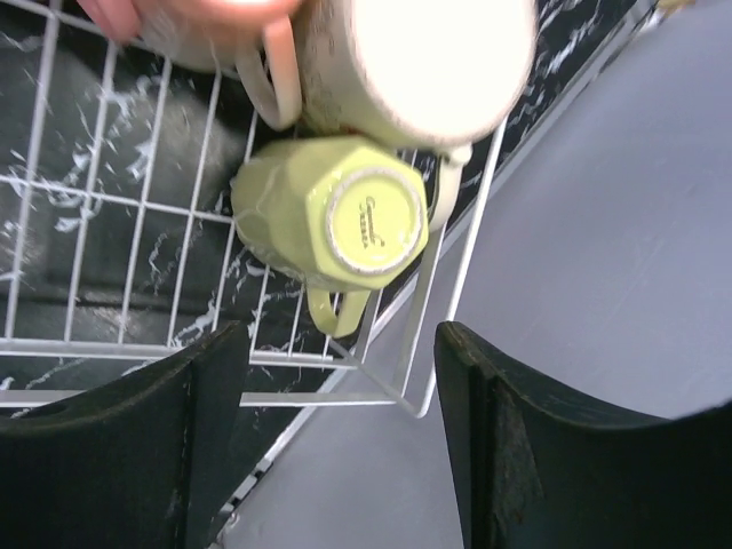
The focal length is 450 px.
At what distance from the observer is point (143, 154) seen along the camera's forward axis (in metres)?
0.28

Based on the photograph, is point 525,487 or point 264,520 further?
point 264,520

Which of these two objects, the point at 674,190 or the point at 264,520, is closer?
the point at 674,190

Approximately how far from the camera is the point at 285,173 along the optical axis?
202 mm

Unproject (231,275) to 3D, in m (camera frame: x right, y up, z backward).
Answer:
(-0.098, 0.003, -0.327)

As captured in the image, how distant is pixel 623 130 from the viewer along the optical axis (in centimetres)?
41.4

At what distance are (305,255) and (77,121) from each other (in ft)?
0.59

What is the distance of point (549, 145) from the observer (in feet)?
1.48

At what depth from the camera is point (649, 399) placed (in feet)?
0.82

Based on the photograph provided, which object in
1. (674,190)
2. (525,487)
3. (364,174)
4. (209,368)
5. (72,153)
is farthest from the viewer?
(674,190)

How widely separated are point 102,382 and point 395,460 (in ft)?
0.70

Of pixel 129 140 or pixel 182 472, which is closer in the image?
pixel 182 472

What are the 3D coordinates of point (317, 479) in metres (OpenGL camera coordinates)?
(-0.041, -0.168, -0.374)

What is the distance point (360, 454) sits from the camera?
361 millimetres

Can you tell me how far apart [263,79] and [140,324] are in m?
0.18

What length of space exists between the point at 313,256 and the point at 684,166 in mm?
315

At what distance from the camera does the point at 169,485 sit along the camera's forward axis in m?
0.09

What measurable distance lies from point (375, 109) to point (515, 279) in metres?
0.23

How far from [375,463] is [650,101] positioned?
16.30 inches

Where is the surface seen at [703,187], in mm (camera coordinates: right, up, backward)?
(242, 66, -319)

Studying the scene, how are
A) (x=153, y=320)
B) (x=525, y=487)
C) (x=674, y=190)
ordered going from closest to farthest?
(x=525, y=487)
(x=153, y=320)
(x=674, y=190)

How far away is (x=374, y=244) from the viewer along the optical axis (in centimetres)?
20.1

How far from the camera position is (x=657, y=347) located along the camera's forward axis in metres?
0.27
